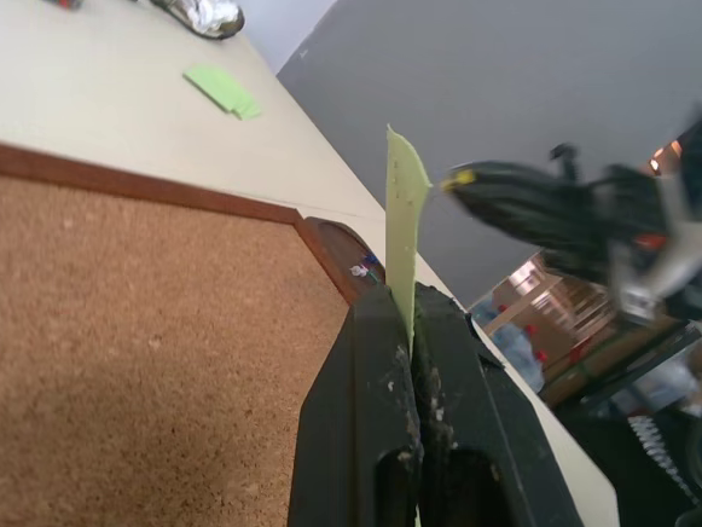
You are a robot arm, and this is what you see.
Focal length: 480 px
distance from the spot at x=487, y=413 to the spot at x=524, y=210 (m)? I get 0.168 meters.
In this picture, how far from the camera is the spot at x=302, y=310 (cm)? Approximately 27.2 centimeters.
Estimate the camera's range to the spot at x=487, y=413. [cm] Close to 6.1 centimeters.
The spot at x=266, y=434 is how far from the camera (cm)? It's about 18.6 centimeters away.
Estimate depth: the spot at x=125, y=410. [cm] Maybe 15.0 centimeters.
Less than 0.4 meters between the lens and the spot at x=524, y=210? yes
